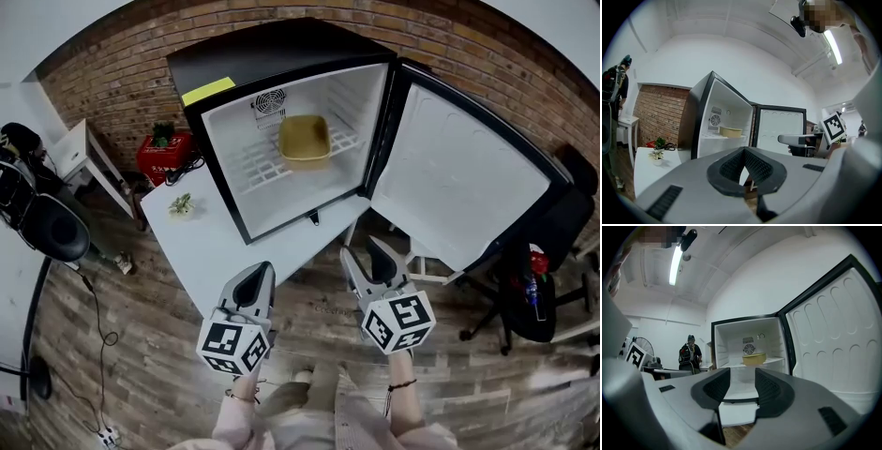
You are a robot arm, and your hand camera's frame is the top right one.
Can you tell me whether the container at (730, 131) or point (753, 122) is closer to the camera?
the container at (730, 131)

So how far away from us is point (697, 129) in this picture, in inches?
7.4 in

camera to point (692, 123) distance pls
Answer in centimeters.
20.1 cm

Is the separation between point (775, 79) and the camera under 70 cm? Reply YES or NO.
NO

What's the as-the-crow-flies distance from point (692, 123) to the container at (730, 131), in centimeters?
18.1 cm

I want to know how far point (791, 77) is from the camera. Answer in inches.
60.4 in

